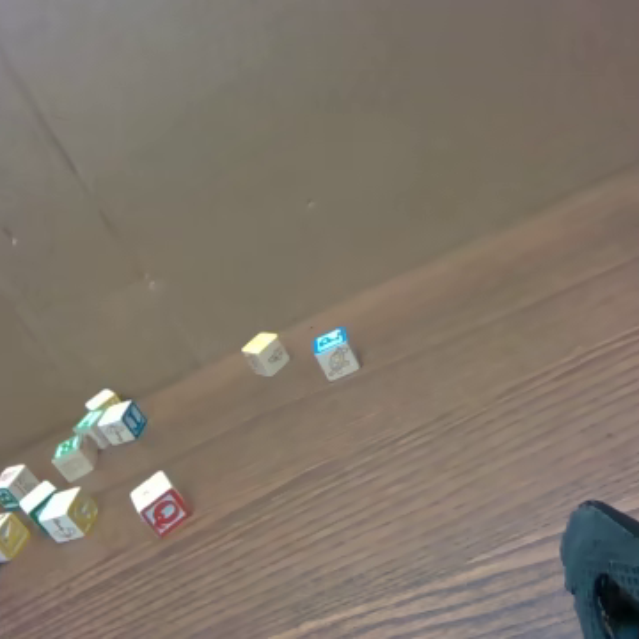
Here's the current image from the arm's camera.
Which is the far one, the blue-marked cube located at (125, 419) or the pale wooden cube located at (70, 513)? Reply in plain English. Answer: That would be the blue-marked cube.
distance from the pale wooden cube located at (70, 513) to the blue-marked cube located at (125, 419)? Reply in plain English. Answer: About 0.123 m apart.
Determine whether the pale wooden cube located at (70, 513) is wider than 0.08 m. True or false? Answer: false
